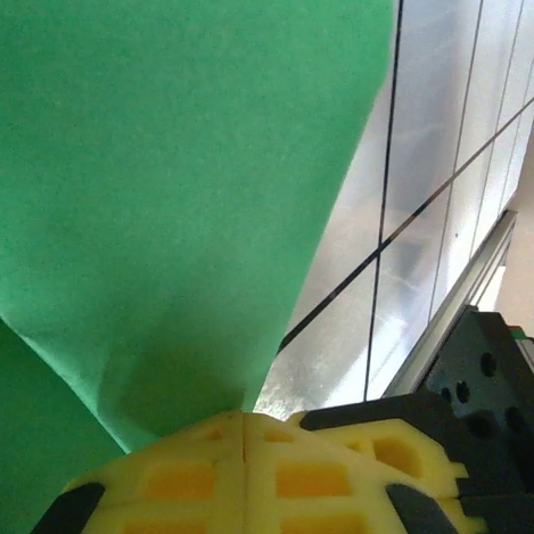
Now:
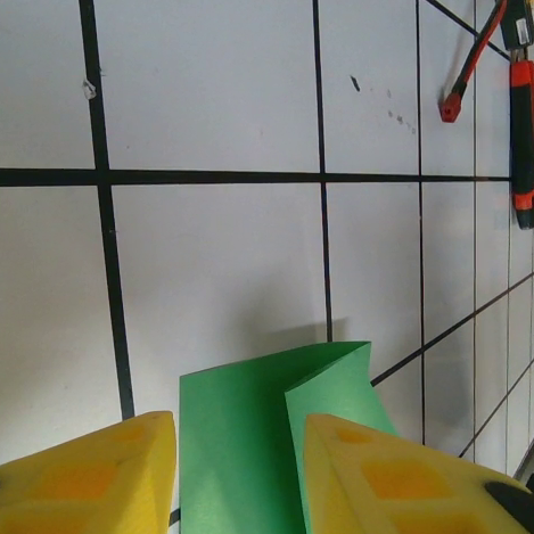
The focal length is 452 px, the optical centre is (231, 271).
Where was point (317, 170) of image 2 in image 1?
out of view
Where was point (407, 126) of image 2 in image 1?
out of view
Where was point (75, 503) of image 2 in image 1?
on the gripper
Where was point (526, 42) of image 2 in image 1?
out of view
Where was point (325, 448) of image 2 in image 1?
on the gripper
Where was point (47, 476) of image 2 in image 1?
on the gripper
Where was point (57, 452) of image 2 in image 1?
on the gripper
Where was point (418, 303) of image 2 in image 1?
out of view
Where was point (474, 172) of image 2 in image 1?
out of view
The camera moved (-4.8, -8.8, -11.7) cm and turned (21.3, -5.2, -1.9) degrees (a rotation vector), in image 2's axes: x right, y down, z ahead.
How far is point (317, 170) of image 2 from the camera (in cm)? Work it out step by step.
Match in image 1: out of view, so can't triangulate
Depth ≈ 18.0 cm
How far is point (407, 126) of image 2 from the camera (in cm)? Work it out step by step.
Match in image 1: out of view, so can't triangulate
Depth ≈ 23.8 cm
